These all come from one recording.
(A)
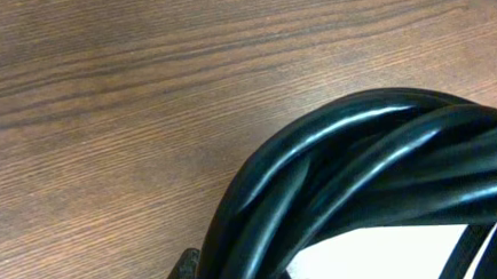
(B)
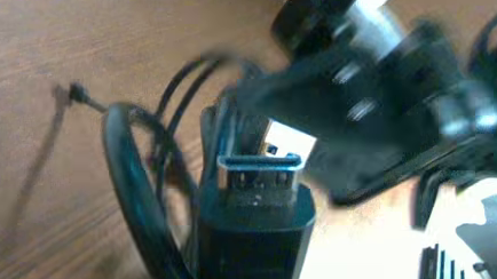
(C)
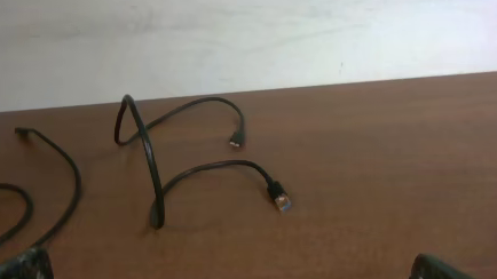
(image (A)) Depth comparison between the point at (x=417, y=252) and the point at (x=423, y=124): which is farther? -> the point at (x=417, y=252)
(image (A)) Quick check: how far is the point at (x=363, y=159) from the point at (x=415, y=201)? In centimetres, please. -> 1.4 centimeters
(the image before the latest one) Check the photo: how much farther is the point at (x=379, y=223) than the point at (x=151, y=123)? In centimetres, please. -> 14.4 centimeters
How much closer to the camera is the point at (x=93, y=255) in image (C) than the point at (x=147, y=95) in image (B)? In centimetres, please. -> 8.7 centimeters
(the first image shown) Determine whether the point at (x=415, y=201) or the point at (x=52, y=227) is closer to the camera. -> the point at (x=415, y=201)
